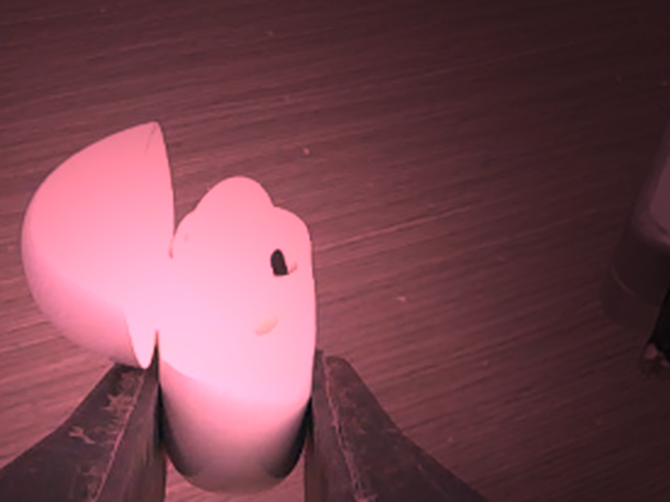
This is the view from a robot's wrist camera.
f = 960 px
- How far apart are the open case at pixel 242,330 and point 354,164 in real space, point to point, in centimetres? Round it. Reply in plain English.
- It comes to 25 centimeters.
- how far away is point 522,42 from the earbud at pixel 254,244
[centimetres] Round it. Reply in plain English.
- ~32 centimeters
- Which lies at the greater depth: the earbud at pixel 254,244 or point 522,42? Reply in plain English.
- Point 522,42 is the farther one.
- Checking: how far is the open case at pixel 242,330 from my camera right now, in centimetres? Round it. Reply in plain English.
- That's 12 centimeters.
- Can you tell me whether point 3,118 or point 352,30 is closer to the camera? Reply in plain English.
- Point 3,118, it seems.
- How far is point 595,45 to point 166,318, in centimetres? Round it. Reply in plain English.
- They're about 36 centimeters apart.
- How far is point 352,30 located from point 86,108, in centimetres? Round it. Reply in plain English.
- 12 centimeters
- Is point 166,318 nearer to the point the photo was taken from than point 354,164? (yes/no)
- Yes
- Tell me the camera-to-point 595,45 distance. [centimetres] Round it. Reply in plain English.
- Close to 44 centimeters.
